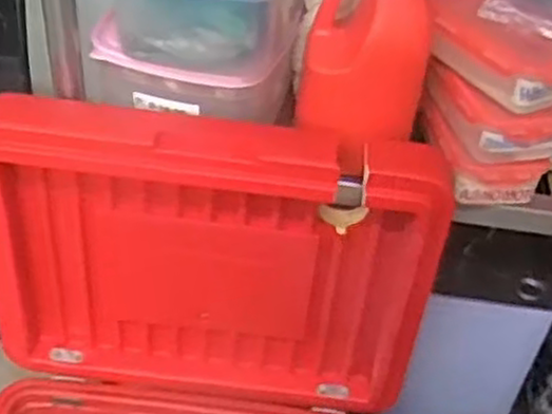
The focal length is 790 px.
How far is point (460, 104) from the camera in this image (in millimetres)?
951

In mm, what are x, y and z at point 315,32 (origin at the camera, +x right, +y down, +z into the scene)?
(46, -209, 941)

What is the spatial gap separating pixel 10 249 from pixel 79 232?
0.090 m

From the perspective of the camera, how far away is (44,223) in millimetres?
1022

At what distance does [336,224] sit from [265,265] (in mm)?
110

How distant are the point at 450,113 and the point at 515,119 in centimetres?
9.5

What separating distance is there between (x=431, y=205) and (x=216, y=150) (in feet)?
0.834

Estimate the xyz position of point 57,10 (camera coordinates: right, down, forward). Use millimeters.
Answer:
(-247, -222, 891)

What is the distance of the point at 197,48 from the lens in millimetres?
892

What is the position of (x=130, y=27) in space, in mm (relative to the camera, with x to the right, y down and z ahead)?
(-164, -201, 887)

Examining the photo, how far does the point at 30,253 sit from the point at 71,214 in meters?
0.100

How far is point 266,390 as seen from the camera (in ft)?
3.930

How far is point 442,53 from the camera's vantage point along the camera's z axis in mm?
937

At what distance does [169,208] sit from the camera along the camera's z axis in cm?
99.8

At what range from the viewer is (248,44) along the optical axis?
2.900ft

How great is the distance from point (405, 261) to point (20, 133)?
0.481 m

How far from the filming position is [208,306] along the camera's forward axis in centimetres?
111.5

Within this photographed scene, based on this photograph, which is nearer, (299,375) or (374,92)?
(374,92)

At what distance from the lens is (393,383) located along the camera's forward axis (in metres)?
1.134
